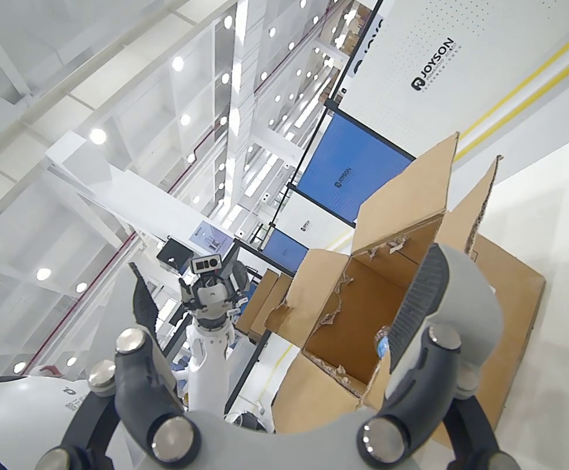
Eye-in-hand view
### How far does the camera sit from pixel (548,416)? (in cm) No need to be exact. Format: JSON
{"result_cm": 26}

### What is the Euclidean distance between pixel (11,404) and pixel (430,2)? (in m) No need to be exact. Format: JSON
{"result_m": 2.44}

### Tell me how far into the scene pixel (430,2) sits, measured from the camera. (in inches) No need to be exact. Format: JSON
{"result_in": 65}

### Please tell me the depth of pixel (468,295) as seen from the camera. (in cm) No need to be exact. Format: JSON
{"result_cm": 8}

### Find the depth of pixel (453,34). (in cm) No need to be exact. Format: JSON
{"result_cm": 173}

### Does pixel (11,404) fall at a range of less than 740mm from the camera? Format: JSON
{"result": true}

